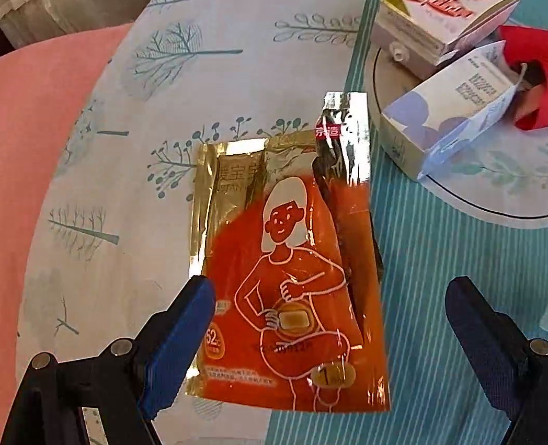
What distance separates the spot at pixel [459, 287] from the camera? No need to be exact. Around 4 inches.
The spot at pixel [102, 8] closer than 20 inches to the lens? Return a boolean. False
What depth does the camera see the spot at pixel [162, 107] at? No need to be exact. Around 10 inches.
Give me the depth of the spot at pixel [162, 358]. No need to be exact. Around 3 inches.
